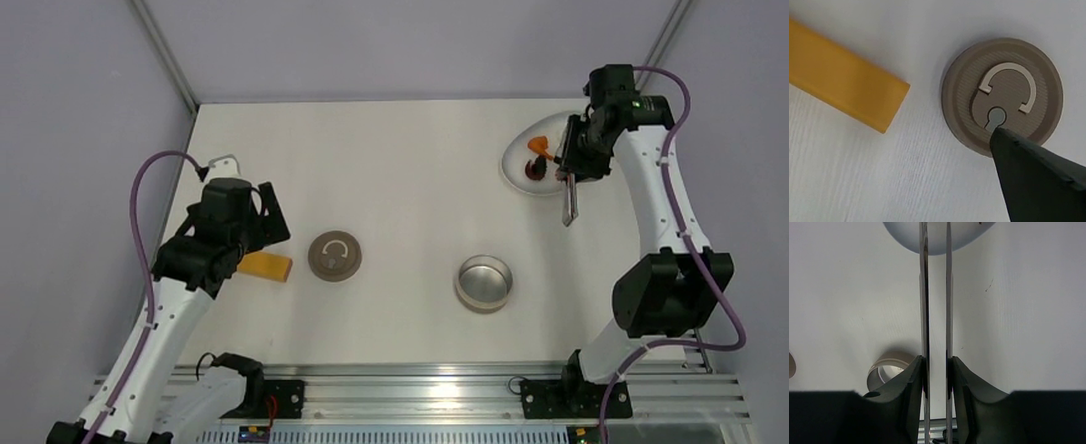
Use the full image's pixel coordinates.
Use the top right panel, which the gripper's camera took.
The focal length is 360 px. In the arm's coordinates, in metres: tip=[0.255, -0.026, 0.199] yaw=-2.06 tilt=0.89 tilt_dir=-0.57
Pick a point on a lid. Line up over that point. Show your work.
Lid: pixel (1001, 97)
Spot straight below the gripper: (874, 117)
Offset right in the image ~ 0.120 m
Offset up in the image ~ 0.020 m
Image right, in the arm's axes = (cos(yaw), sin(yaw)) = (cos(-2.06), sin(-2.06)) = (-0.470, -0.883)
Image up, in the arm's axes = (-sin(yaw), cos(yaw)) = (0.883, -0.470)
Move = offset right * image right + offset up * image up = 0.120 * (-0.470, -0.883) + 0.020 * (0.883, -0.470) = (-0.039, -0.115) m
Goal = tip + move = (0.255, -0.026) + (-0.039, -0.115) = (0.216, -0.141) m
Length of the move = sqrt((-0.039)**2 + (-0.115)**2) = 0.121 m
Lined up already (within 0.02 m)? 0.121 >= 0.02, so no
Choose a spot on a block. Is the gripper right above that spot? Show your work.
Block: pixel (793, 53)
Spot straight below the gripper: (874, 117)
Offset right in the image ~ -0.070 m
Offset up in the image ~ 0.055 m
Image right, in the arm's axes = (cos(yaw), sin(yaw)) = (cos(-2.06), sin(-2.06)) = (-0.470, -0.883)
Image up, in the arm's axes = (-sin(yaw), cos(yaw)) = (0.883, -0.470)
Move = offset right * image right + offset up * image up = -0.070 * (-0.470, -0.883) + 0.055 * (0.883, -0.470) = (0.081, 0.036) m
Goal = tip + move = (0.255, -0.026) + (0.081, 0.036) = (0.336, 0.010) m
Length of the move = sqrt(0.081**2 + 0.036**2) = 0.089 m
Lined up (within 0.02 m)? 0.089 >= 0.02, so no
